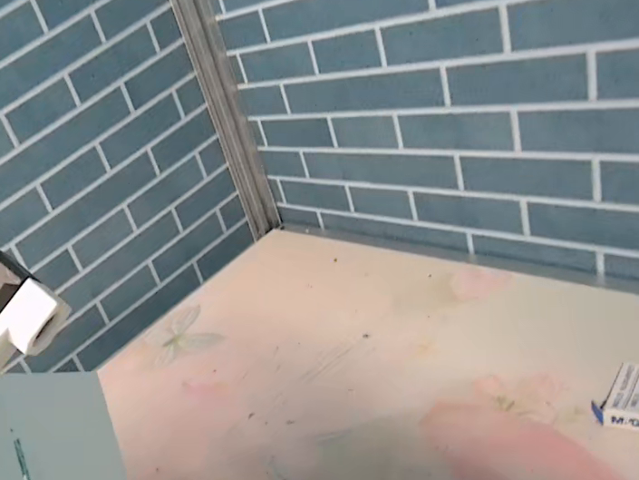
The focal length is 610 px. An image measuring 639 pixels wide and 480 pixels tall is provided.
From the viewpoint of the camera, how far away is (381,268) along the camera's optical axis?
0.731 m

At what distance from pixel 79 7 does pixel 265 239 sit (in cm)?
35.8

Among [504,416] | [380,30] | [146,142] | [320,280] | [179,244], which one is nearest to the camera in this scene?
[504,416]

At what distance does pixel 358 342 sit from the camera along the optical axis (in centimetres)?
63.1

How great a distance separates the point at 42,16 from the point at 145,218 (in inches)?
10.23

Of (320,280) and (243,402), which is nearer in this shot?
(243,402)

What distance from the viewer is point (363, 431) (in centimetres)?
52.8

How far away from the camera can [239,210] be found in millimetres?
938

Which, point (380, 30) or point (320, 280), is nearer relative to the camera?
point (380, 30)

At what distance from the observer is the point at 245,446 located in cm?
54.4

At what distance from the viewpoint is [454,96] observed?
66.5cm

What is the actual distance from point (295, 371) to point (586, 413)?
23.6 cm

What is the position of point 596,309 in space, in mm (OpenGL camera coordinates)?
(212, -60, -589)

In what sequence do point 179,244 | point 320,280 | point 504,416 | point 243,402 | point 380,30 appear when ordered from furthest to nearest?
point 179,244 → point 320,280 → point 380,30 → point 243,402 → point 504,416

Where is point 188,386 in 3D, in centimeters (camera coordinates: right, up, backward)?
(-13.6, -14.5, -64.1)

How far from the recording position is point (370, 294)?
2.271 feet

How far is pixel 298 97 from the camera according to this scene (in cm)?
80.7

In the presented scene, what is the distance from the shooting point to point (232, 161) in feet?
2.976

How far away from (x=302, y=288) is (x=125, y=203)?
0.258 m

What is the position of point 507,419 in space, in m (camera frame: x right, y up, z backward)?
(0.133, -0.129, -0.508)

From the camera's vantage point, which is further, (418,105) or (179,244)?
(179,244)

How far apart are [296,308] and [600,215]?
0.274 m

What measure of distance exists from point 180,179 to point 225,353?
28.0 centimetres
